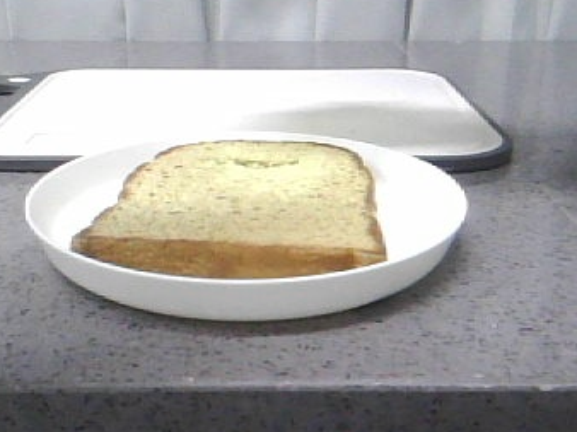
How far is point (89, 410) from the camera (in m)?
0.261
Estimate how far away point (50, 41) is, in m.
0.846
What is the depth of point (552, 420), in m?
0.264
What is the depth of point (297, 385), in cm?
26.0
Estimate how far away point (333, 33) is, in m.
0.840
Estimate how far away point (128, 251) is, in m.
0.307
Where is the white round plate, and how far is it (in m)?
(424, 214), 0.377 m
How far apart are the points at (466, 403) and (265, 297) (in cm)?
7.2
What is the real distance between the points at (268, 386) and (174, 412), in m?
0.030
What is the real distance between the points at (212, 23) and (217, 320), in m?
0.631
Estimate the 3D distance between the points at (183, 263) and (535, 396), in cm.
12.9
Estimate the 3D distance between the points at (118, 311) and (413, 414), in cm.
11.1
